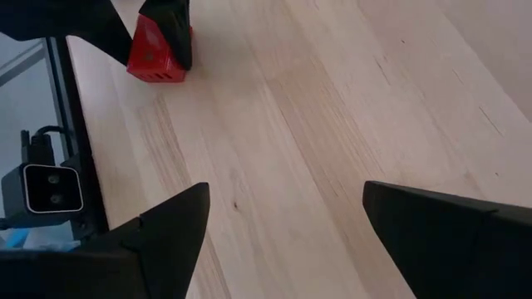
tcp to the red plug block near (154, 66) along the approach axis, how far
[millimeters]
143 mm.

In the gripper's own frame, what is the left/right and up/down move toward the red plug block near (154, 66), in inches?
4.1 in left, 1.6 in up.

